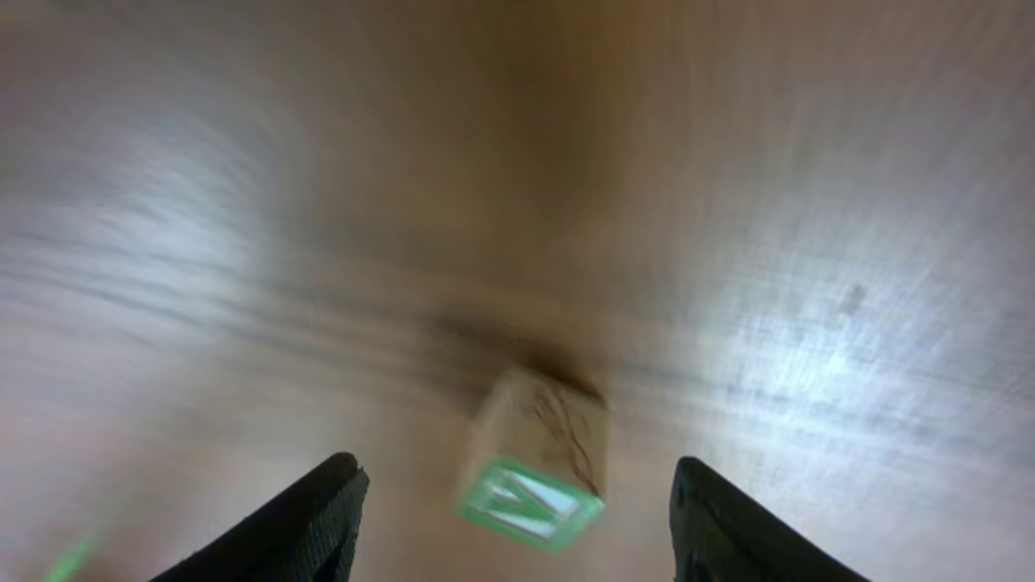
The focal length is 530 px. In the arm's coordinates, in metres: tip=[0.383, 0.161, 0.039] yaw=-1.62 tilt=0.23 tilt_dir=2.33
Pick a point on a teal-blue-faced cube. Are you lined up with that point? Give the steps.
Teal-blue-faced cube: at (534, 482)
Spot straight below the gripper: (545, 317)
Gap right in the picture ≈ 0.002 m
Gap up in the picture ≈ -0.028 m
Picture right, in the arm's axes = (cos(yaw), sin(yaw)) = (cos(-1.62), sin(-1.62)) = (-0.049, -0.999)
Picture up, in the arm's axes = (-sin(yaw), cos(yaw)) = (0.999, -0.049)
Move = gap right · picture right + gap up · picture up = 0.002 · (-0.049, -0.999) + (-0.028) · (0.999, -0.049) = (-0.028, -0.001) m
New position = tip + move = (0.383, 0.161) + (-0.028, -0.001) = (0.355, 0.160) m
Length of the move = √((-0.028)² + (-0.001)²) = 0.028 m
Lined up (within 0.02 m)? 0.028 ≥ 0.02, so no
